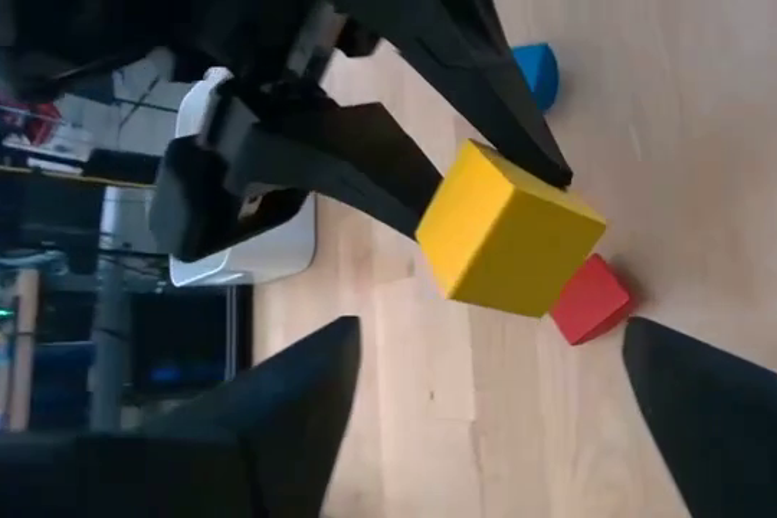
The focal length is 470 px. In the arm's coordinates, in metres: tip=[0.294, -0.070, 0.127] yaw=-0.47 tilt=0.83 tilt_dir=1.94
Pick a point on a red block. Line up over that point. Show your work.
Red block: pixel (593, 307)
Going straight down, the gripper lands at: (665, 342)
Offset right in the picture: about -0.026 m
Offset up in the picture: about 0.017 m
Picture right, in the arm's axes = (cos(yaw), sin(yaw)) = (cos(-0.47), sin(-0.47)) = (0.892, -0.453)
Picture up, in the arm's axes = (-sin(yaw), cos(yaw)) = (0.453, 0.892)
Move = offset right * picture right + offset up * picture up = -0.026 * (0.892, -0.453) + 0.017 * (0.453, 0.892) = (-0.015, 0.027) m
New position = tip + move = (0.294, -0.070) + (-0.015, 0.027) = (0.279, -0.043) m
Distance to move = sqrt((-0.015)^2 + 0.027^2) = 0.031 m
Lined up before the move (within 0.02 m)? 0.031 >= 0.02, so no
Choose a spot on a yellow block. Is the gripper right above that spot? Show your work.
Yellow block: pixel (510, 232)
Going straight down, the gripper lands at: (665, 342)
Offset right in the picture: about 0.011 m (measured parallel to the ground, though from here the point appears left of the landing spot)
Offset up in the picture: about 0.024 m
Picture right, in the arm's axes = (cos(yaw), sin(yaw)) = (cos(-0.47), sin(-0.47)) = (0.892, -0.453)
Picture up, in the arm's axes = (-sin(yaw), cos(yaw)) = (0.453, 0.892)
Move = offset right * picture right + offset up * picture up = 0.011 * (0.892, -0.453) + 0.024 * (0.453, 0.892) = (0.021, 0.016) m
New position = tip + move = (0.294, -0.070) + (0.021, 0.016) = (0.315, -0.054) m
Distance to move = sqrt(0.021^2 + 0.016^2) = 0.026 m
Lined up (within 0.02 m)? 0.026 >= 0.02, so no
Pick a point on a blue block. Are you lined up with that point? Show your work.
Blue block: pixel (535, 58)
Going straight down, the gripper lands at: (665, 342)
Offset right in the picture: about -0.048 m
Offset up in the picture: about 0.155 m
Picture right, in the arm's axes = (cos(yaw), sin(yaw)) = (cos(-0.47), sin(-0.47)) = (0.892, -0.453)
Picture up, in the arm's axes = (-sin(yaw), cos(yaw)) = (0.453, 0.892)
Move = offset right * picture right + offset up * picture up = -0.048 * (0.892, -0.453) + 0.155 * (0.453, 0.892) = (0.027, 0.160) m
New position = tip + move = (0.294, -0.070) + (0.027, 0.160) = (0.321, 0.090) m
Distance to move = sqrt(0.027^2 + 0.160^2) = 0.162 m
Lined up (within 0.02 m)? 0.162 >= 0.02, so no
